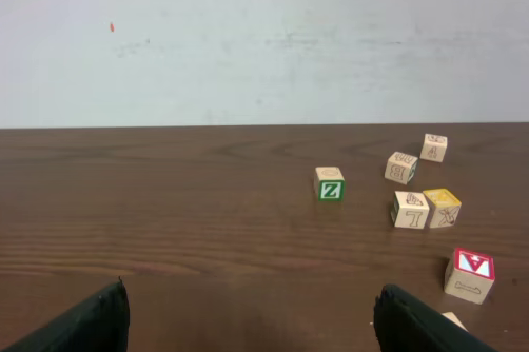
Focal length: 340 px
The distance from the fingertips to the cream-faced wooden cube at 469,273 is twenty-six centimetres.
